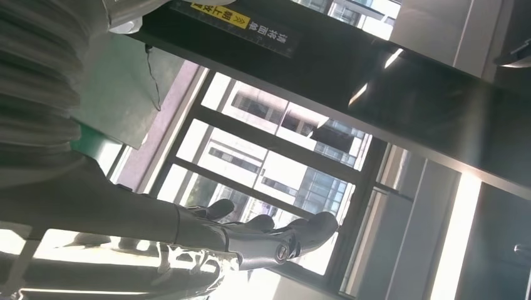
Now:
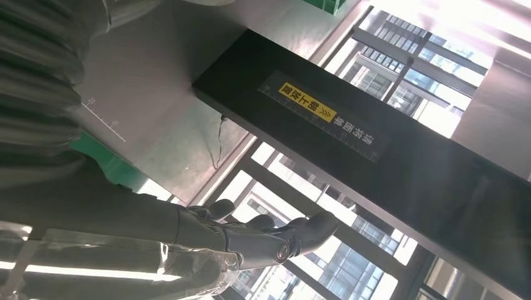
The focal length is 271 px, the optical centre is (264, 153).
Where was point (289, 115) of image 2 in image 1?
[206, 28]
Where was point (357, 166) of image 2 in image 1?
[276, 64]
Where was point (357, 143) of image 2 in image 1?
[273, 43]
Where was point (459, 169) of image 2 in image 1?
[362, 49]
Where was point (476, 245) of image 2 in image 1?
[379, 109]
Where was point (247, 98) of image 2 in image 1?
[161, 19]
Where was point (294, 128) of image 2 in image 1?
[213, 40]
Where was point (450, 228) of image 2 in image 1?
[358, 100]
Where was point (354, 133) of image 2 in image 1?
[268, 35]
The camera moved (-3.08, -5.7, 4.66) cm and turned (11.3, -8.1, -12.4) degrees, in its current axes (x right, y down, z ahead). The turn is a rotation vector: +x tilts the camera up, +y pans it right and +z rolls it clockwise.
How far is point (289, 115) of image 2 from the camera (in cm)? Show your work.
Same point in image 1: (206, 28)
Lens distortion: small
Corrected for the turn = (206, 28) rotated by (-11.3, 8.1, 12.4) degrees = (268, 84)
Disparity in y = 84 - 115 = -31 px
Pixels from centre = 84 - 153 = -69 px
Depth = (focal length * move down - pixels from centre * move ahead) / disparity = (271 * (-5.7) - (-69) * 4.66) / (-31) = (-1544.7 - (-321.54)) / (-31) = -1223.16 / (-31) = 39.5 cm
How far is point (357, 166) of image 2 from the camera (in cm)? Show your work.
Same point in image 1: (276, 64)
Lens distortion: small
Corrected for the turn = (276, 64) rotated by (-11.3, 8.1, 12.4) degrees = (326, 127)
Disparity in y = 127 - 166 = -39 px
Pixels from centre = 127 - 153 = -26 px
Depth = (focal length * move down - pixels from centre * move ahead) / disparity = (271 * (-5.7) - (-26) * 4.66) / (-39) = (-1544.7 - (-121.16)) / (-39) = -1423.54 / (-39) = 36.5 cm
